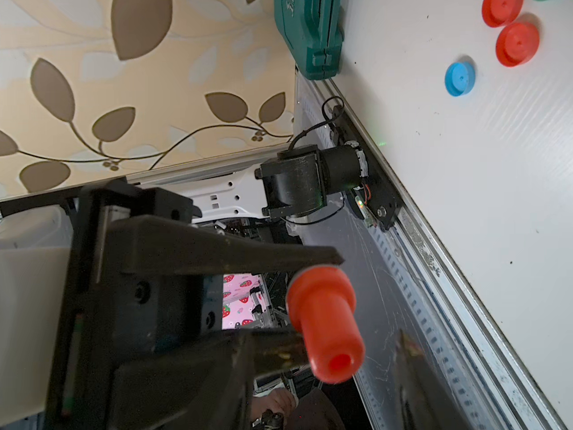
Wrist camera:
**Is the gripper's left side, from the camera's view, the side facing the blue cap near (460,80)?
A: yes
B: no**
B: no

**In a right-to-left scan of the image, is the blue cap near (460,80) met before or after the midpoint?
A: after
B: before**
B: before

